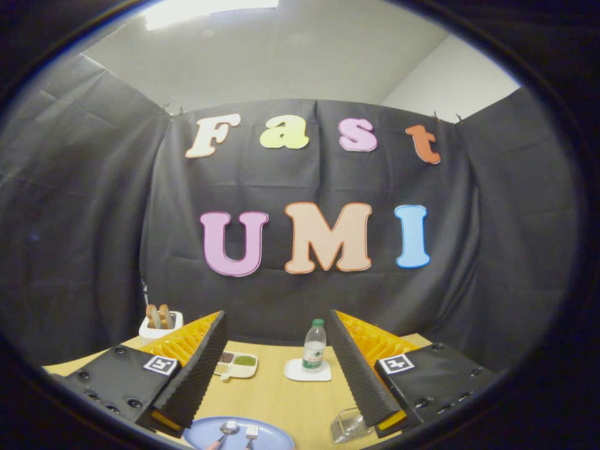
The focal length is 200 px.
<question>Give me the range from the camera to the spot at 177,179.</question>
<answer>32.7 inches</answer>
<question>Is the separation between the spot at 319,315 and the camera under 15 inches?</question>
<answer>No</answer>
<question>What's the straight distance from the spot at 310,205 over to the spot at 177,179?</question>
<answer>25.3 inches</answer>
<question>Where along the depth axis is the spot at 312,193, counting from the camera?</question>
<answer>32.3 inches</answer>
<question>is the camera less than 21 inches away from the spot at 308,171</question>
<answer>No</answer>
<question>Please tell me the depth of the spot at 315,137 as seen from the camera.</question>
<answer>34.5 inches</answer>
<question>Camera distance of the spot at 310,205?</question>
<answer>31.7 inches</answer>
